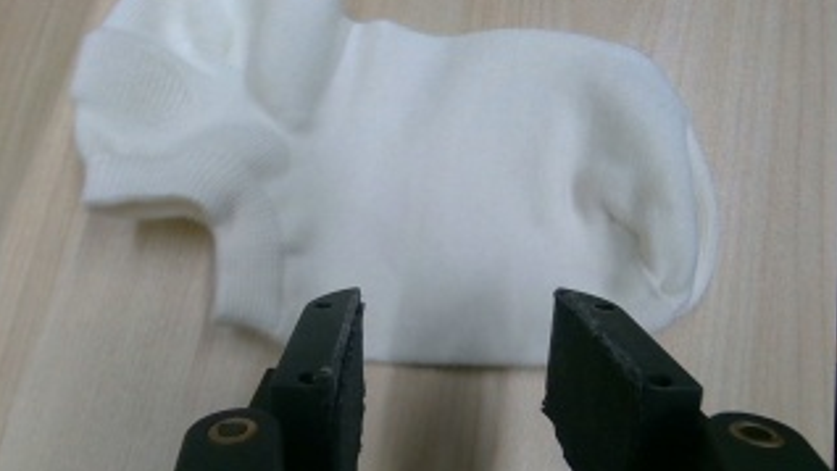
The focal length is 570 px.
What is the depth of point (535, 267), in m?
0.14
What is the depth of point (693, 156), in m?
0.15
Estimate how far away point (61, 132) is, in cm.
13.9
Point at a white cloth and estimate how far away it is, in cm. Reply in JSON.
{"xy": [456, 172], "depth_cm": 14.2}
